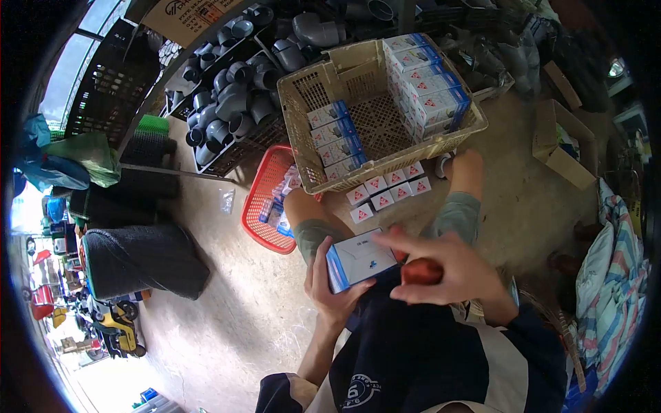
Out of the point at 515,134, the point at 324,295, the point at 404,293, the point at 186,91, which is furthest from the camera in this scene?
the point at 515,134

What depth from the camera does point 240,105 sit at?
73.4cm

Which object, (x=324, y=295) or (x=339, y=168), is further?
(x=339, y=168)

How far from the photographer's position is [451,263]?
0.20m

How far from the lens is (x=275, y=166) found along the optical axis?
990 millimetres

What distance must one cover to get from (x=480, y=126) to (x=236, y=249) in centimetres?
134.7

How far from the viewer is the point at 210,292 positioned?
1282 millimetres

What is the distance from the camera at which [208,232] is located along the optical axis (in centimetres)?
126.8

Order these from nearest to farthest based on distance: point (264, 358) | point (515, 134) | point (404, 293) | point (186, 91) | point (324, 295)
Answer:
point (404, 293), point (324, 295), point (186, 91), point (515, 134), point (264, 358)

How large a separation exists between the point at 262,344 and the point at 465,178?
58.94 inches

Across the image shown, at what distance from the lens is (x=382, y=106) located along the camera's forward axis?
69.5cm

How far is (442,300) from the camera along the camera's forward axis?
0.640 feet

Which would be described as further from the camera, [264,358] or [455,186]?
[264,358]

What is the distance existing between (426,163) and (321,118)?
56.4 cm

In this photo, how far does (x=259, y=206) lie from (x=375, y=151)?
62.6 centimetres

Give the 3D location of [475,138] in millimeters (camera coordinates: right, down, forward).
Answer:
(785, -403, 938)

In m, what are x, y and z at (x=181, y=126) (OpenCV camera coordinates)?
(-1.232, -0.681, 1.271)

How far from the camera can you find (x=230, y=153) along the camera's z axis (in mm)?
926

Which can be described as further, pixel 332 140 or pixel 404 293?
pixel 332 140

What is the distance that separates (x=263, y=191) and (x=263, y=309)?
73.7 cm

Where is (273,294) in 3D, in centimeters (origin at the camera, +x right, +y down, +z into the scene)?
(-35.8, 49.7, 114.1)

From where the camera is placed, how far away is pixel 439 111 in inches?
16.26

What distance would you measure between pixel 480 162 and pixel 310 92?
0.55m
